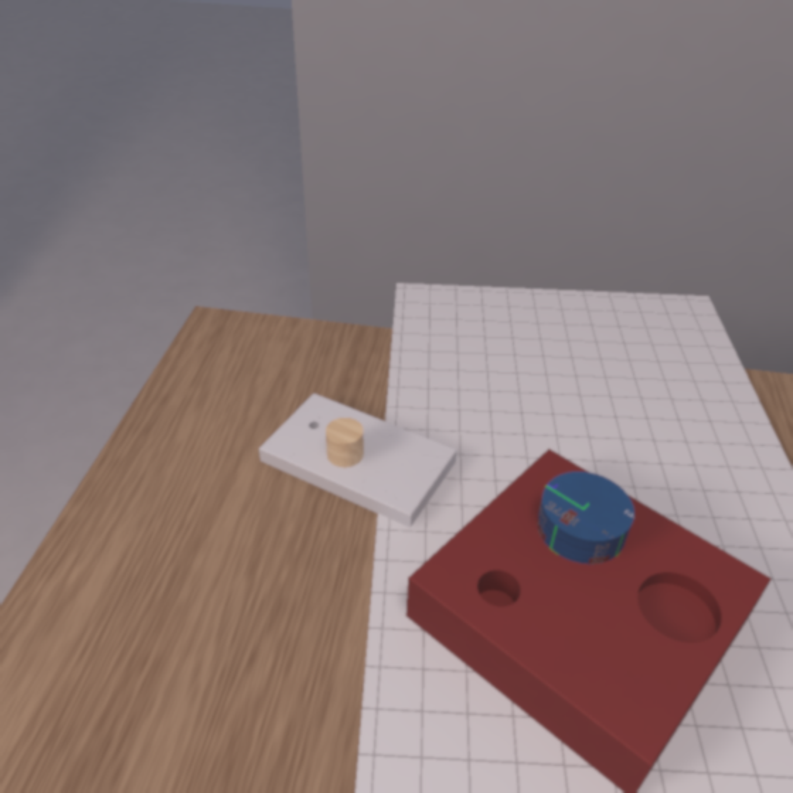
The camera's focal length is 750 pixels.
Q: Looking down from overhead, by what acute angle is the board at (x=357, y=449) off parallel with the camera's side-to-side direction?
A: around 29 deg
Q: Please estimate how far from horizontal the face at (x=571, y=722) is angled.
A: around 90 deg
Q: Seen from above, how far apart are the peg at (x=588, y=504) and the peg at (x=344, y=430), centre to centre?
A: around 12.3 cm
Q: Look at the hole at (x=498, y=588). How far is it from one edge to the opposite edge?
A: around 1.8 cm
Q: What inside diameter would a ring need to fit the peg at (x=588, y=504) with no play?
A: around 3.8 cm
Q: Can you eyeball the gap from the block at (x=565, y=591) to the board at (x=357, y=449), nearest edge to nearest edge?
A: around 3.1 cm
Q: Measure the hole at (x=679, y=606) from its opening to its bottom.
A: around 0.8 cm
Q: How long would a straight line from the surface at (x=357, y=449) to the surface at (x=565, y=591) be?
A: around 12.4 cm
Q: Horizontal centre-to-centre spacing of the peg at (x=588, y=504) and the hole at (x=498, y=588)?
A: around 5.0 cm
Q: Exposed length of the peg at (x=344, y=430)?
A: around 1.7 cm
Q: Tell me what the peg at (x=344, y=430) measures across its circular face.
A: around 1.9 cm
